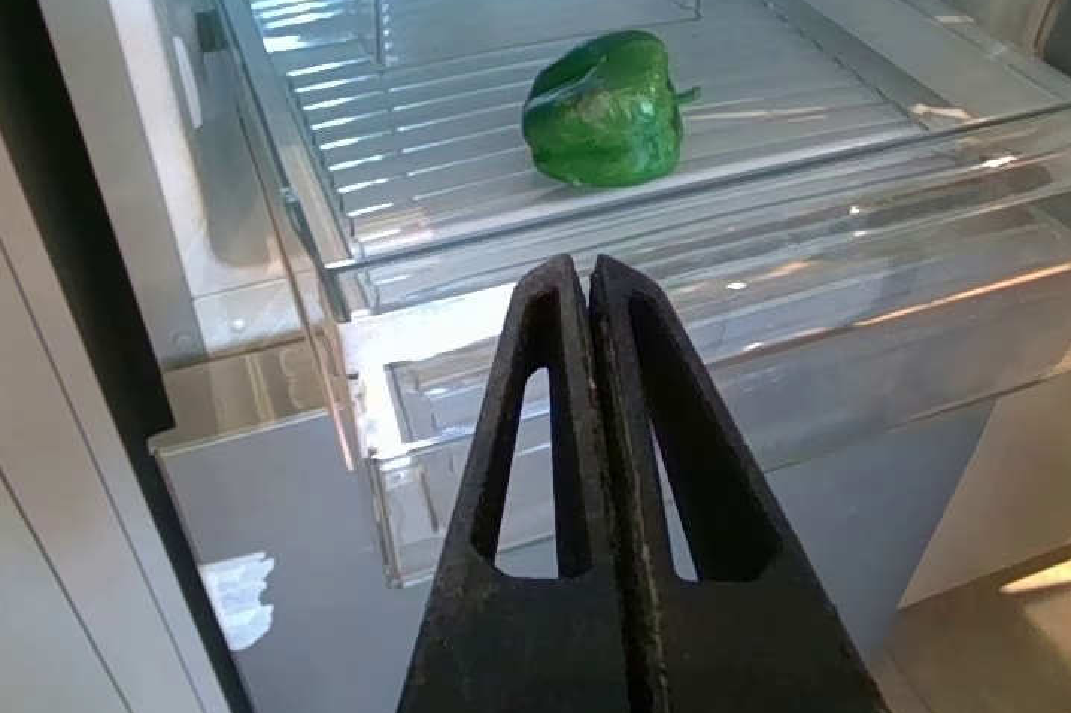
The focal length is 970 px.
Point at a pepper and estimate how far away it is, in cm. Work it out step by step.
Pixel: (603, 103)
Edges: (533, 85), (681, 129)
Size in the image = √((681 - 533)² + (129 - 85)²) = 154 px
Physical size ≈ 8.3 cm
Depth = focal length × physical size / size in the image = 970 × 8.3 / 154 = 52.3 cm
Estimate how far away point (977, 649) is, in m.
1.243
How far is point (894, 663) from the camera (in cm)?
122.9
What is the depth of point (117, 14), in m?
0.421
